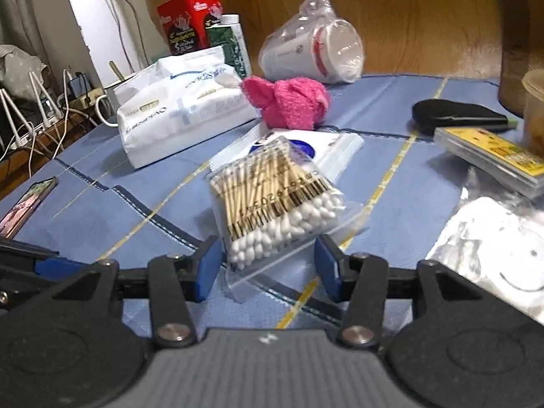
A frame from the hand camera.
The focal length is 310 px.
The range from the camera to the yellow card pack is 5.7 inches.
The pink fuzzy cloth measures 1.9 inches across.
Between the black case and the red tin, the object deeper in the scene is the red tin.
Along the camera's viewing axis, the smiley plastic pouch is 4.0 inches out.
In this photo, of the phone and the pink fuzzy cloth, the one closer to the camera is the pink fuzzy cloth.
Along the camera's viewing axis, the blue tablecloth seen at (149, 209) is 10.0 inches out.
